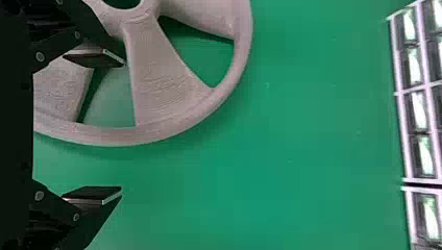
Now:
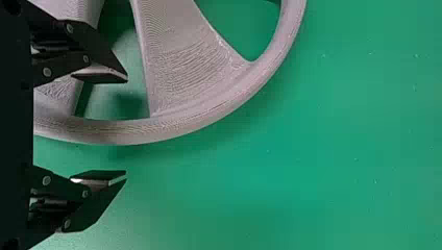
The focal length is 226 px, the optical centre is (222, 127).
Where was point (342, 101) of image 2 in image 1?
[282, 118]
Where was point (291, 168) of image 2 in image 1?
[243, 168]
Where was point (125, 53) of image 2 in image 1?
[115, 78]
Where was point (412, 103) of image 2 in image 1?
[333, 121]
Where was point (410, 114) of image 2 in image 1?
[332, 128]
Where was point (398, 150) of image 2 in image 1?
[324, 155]
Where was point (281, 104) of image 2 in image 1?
[236, 119]
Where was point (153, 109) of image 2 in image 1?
[138, 120]
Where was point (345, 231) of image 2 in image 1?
[285, 217]
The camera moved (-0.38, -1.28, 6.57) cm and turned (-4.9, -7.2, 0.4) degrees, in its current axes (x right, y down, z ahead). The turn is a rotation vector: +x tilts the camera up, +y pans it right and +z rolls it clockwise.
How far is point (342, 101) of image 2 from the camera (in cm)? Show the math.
In image 1: (282, 118)
Lens distortion: small
Corrected for the turn = (282, 118) rotated by (4.9, 7.2, -0.4) degrees = (314, 97)
Parallax in x = 314 - 342 = -28 px
Pixels from centre = 314 - 222 = 92 px
Depth = (focal length · move right - pixels from centre · move ahead) / parallax = (226 · (-0.38) - 92 · 6.57) / (-28) = (-85.88 - 604.44) / (-28) = -690.32 / (-28) = 24.7 cm
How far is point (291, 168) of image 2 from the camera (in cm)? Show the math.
In image 1: (243, 168)
Lens distortion: small
Corrected for the turn = (243, 168) rotated by (4.9, 7.2, -0.4) degrees = (272, 149)
Parallax in x = 272 - 291 = -19 px
Pixels from centre = 272 - 222 = 50 px
Depth = (focal length · move right - pixels from centre · move ahead) / parallax = (226 · (-0.38) - 50 · 6.57) / (-19) = (-85.88 - 328.5) / (-19) = -414.38 / (-19) = 21.8 cm
